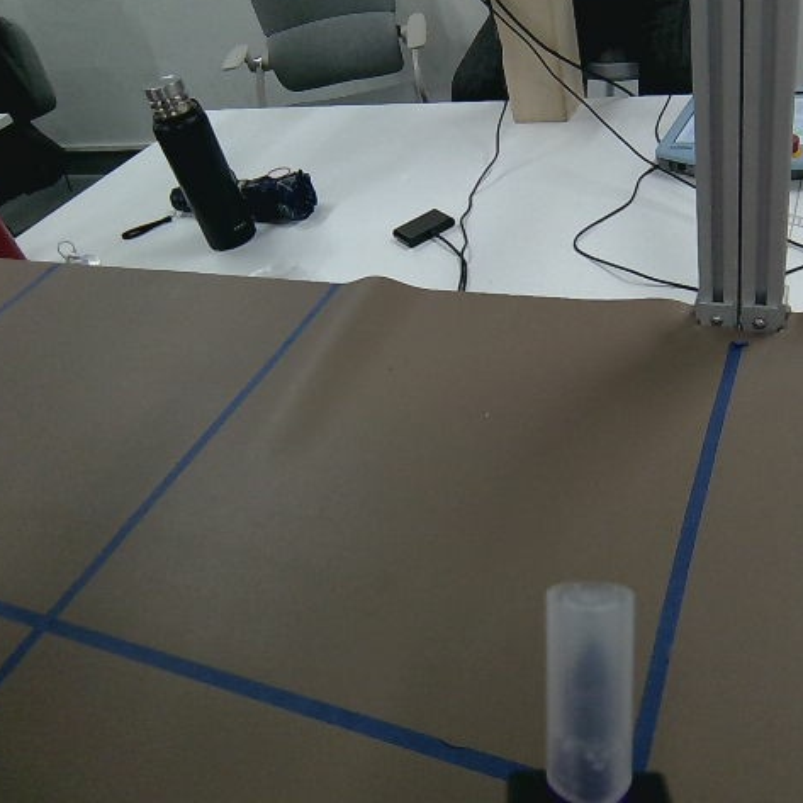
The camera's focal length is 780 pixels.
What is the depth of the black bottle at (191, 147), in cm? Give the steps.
True span ≈ 22.7 cm
Endpoints: (160, 84), (238, 244)
Span in the image = √((238 - 160)² + (244 - 84)²) = 178 px
Depth = focal length × true span / span in the image = 780 × 22.7 / 178 = 99.5 cm
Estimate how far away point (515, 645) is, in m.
0.435
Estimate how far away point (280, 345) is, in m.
0.732
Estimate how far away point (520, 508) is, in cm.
51.3
